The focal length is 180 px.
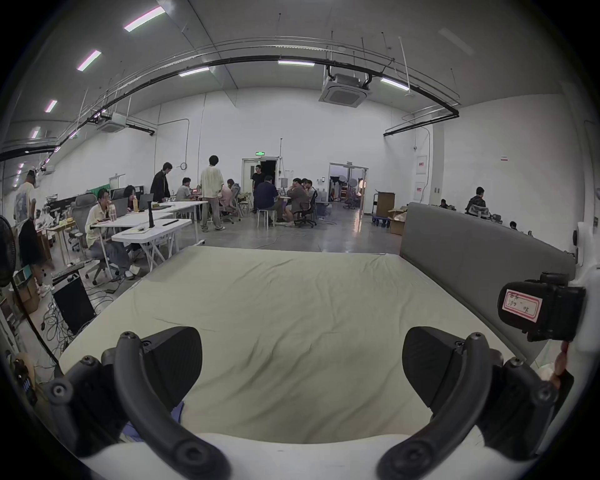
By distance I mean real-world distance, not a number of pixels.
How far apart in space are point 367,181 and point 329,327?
7.683 metres

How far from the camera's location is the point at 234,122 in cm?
599.8

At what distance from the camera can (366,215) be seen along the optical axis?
7.634 metres

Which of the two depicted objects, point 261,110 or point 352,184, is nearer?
point 261,110

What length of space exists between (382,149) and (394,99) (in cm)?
245.1

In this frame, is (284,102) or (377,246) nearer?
(377,246)

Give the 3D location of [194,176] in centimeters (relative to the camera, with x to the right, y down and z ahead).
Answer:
(-453.5, -278.4, 649.1)

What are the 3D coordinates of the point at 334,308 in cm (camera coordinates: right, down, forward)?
(16.3, 32.1, 79.7)

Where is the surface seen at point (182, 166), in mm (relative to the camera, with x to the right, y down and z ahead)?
(-5147, -3256, 6268)

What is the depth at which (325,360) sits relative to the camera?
0.513m

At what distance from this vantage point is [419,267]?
121.8 cm

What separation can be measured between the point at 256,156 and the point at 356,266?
675.2 centimetres

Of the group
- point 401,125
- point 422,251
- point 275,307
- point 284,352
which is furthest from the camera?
point 401,125

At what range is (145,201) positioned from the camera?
1883 millimetres

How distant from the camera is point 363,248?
338.7cm

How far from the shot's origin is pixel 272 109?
19.612 ft

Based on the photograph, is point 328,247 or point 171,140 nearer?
point 328,247

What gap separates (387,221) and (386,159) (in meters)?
3.348

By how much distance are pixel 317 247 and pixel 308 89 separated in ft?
22.917

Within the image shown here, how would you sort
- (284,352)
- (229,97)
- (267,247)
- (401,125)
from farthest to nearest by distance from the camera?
(401,125) > (229,97) > (267,247) > (284,352)

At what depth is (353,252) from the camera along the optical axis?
124.05 inches

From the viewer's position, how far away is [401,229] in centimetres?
436.9

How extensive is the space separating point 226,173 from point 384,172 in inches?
271.26
